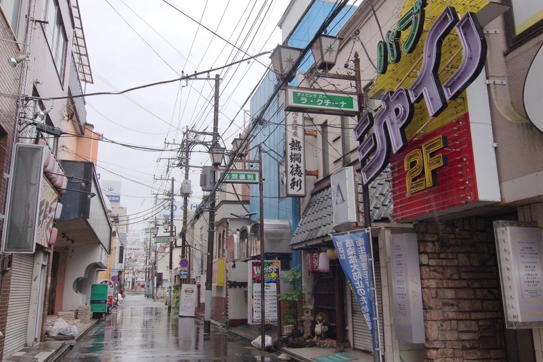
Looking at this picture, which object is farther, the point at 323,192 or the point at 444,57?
the point at 323,192

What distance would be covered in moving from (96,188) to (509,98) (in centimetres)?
1653

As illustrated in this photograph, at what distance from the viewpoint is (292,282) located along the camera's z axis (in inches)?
613

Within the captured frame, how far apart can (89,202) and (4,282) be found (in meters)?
7.00

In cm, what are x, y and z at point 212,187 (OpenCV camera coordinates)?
(-321, 35, 2334)

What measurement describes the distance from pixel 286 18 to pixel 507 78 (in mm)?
15669

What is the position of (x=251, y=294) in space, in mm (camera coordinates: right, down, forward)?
(-827, 4566, 17344)

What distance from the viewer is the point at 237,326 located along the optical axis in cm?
2251

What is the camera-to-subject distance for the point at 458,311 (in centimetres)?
778

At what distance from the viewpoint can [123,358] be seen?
12.7 m

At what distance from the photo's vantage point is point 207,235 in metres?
34.3

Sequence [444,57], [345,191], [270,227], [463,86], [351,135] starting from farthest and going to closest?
[270,227], [351,135], [345,191], [444,57], [463,86]

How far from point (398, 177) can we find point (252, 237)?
38.2ft

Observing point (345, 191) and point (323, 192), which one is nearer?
point (345, 191)

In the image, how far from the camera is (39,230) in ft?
34.9

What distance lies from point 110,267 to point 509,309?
43.8m

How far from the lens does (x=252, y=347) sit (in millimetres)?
15524

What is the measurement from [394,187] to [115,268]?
4596cm

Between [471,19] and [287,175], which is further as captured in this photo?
[287,175]

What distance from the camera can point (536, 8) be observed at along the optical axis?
6379 mm

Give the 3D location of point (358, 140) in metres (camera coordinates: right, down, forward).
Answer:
(1.74, -0.81, 8.90)

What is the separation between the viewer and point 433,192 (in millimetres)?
7302

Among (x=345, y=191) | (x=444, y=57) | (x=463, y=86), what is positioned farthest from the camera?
(x=345, y=191)
